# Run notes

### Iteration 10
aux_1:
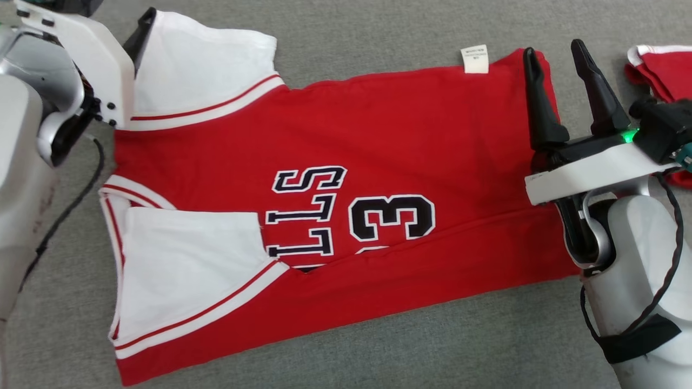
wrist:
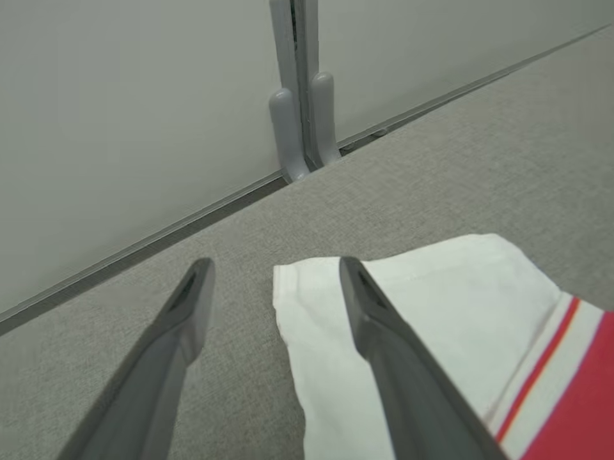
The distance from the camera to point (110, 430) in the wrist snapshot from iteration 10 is 50mm.

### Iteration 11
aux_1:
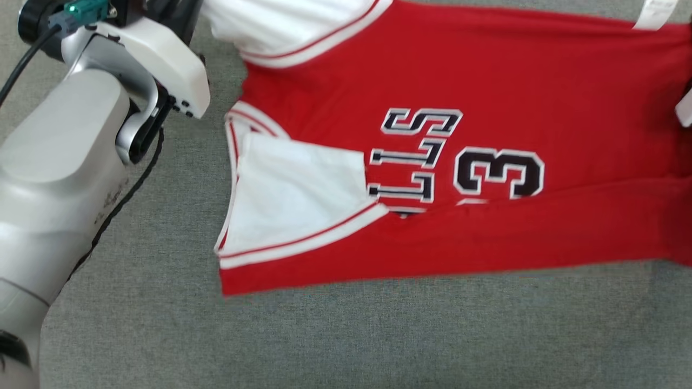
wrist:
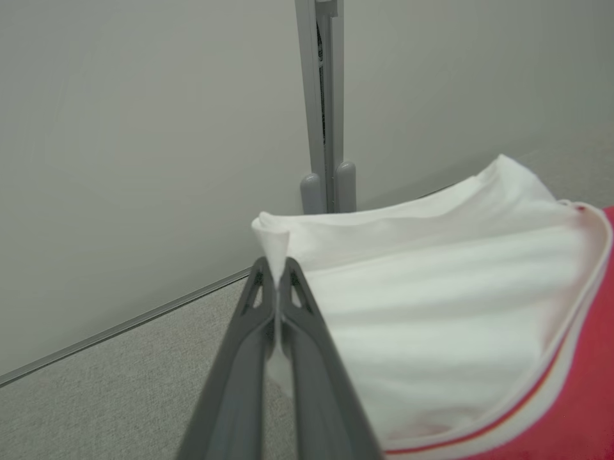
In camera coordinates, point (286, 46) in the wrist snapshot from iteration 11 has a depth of 424mm.
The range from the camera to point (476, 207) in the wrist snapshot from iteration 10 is 205mm.
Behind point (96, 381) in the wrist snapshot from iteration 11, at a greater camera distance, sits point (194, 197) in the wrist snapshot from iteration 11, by 288mm.
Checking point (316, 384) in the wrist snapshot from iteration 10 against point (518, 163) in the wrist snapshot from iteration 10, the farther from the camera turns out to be point (518, 163) in the wrist snapshot from iteration 10.
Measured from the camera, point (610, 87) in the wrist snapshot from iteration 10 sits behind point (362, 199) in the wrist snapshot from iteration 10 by 57mm.
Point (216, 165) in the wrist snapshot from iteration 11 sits 478mm from the camera.
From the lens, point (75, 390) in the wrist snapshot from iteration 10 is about 160mm away.
